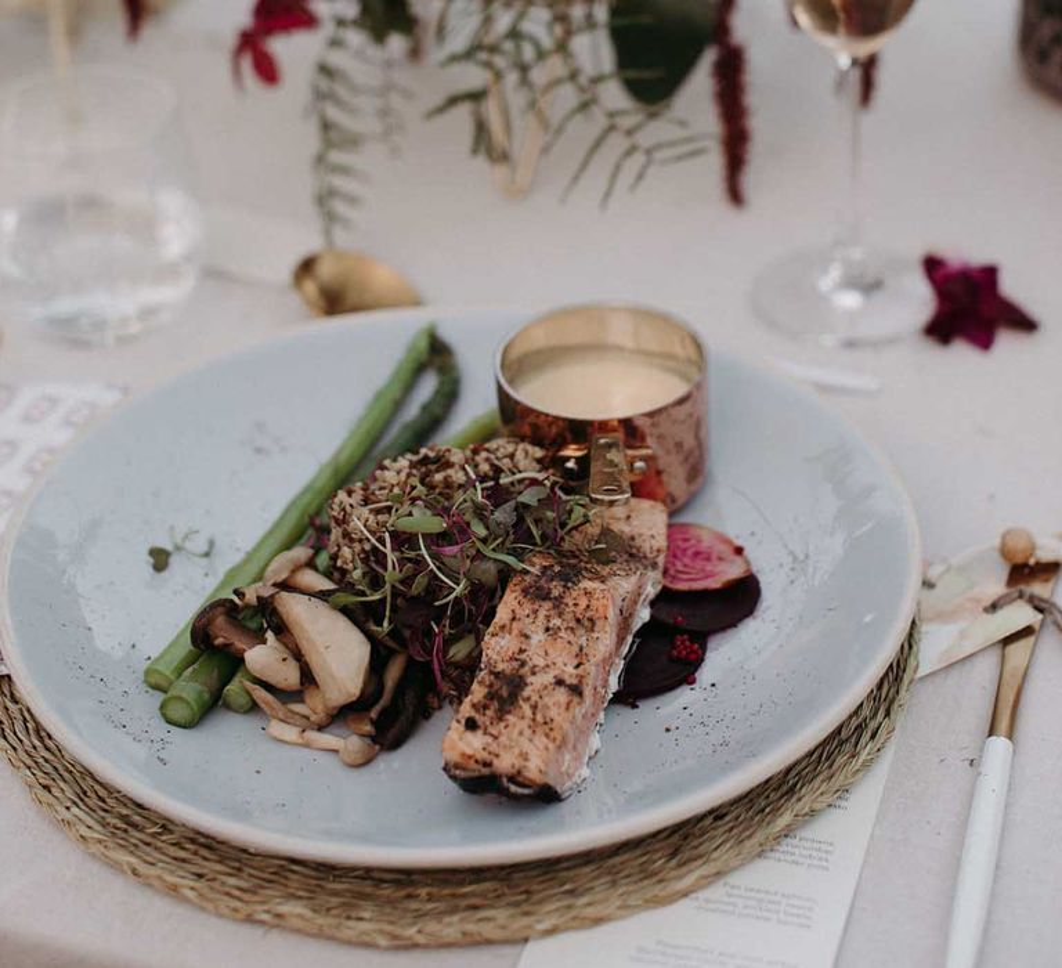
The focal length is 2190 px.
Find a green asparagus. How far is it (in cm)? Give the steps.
Location: (302, 502)
Endpoints: (152, 687), (432, 325)
Size in the image = √((432 - 152)² + (687 - 325)²) = 458 px
Real size ≈ 13.9 cm
Distance = focal length × real size / size in the image = 2190 × 13.9 / 458 = 66.5 cm
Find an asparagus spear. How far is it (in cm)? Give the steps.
Location: (390, 448)
Endpoints: (227, 705), (454, 360)
Size in the image = √((454 - 227)² + (705 - 360)²) = 413 px
Real size ≈ 13.3 cm
Distance = focal length × real size / size in the image = 2190 × 13.3 / 413 = 70.5 cm
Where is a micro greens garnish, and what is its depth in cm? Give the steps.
Location: (454, 556)
Endpoints: (335, 606), (559, 487)
Size in the image = √((559 - 335)² + (606 - 487)²) = 254 px
Real size ≈ 6.9 cm
Distance = focal length × real size / size in the image = 2190 × 6.9 / 254 = 59.5 cm
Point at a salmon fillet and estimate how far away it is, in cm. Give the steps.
Location: (556, 658)
Endpoints: (484, 791), (645, 501)
Size in the image = √((645 - 484)² + (791 - 501)²) = 332 px
Real size ≈ 8.6 cm
Distance = focal length × real size / size in the image = 2190 × 8.6 / 332 = 56.7 cm
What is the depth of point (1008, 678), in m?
0.601
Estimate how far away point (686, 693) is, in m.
0.593
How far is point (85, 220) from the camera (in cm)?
83.1
